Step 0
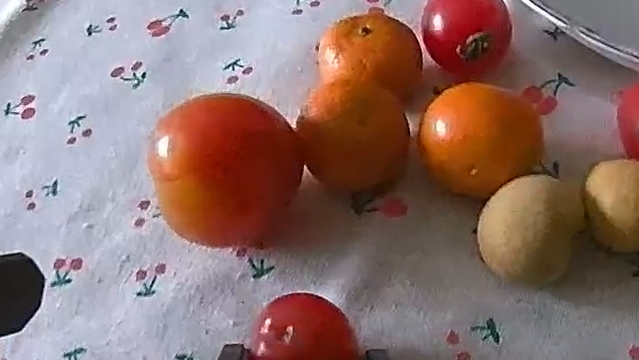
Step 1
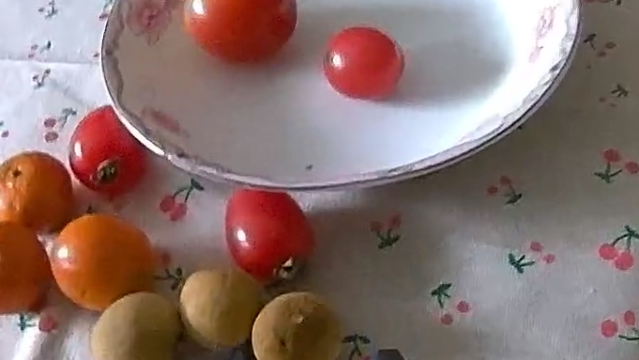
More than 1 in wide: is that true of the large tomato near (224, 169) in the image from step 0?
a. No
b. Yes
b

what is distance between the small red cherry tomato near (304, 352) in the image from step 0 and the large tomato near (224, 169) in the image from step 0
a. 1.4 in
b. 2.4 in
b

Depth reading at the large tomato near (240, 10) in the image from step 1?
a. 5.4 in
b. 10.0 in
b

